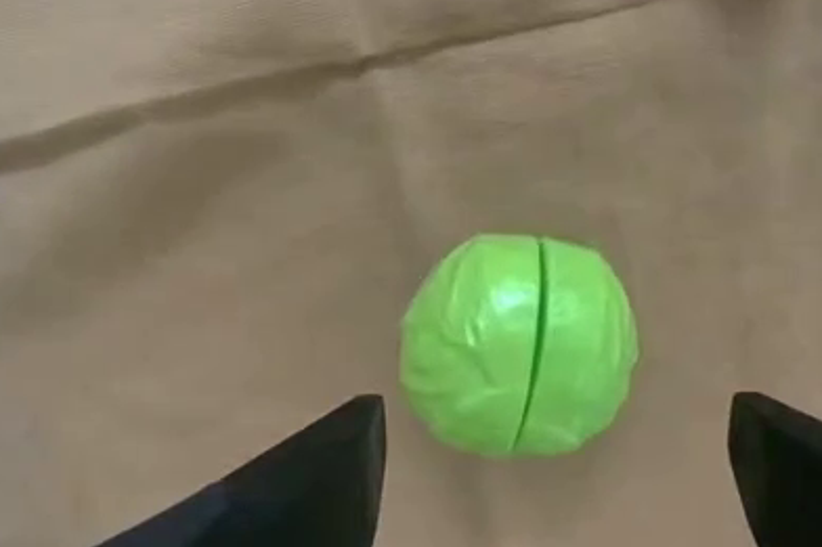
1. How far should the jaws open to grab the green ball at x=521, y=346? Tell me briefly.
For the green ball at x=521, y=346, the width is 4.9 centimetres.
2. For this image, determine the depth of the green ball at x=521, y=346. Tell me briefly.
In camera coordinates, the green ball at x=521, y=346 has a depth of 12.9 centimetres.
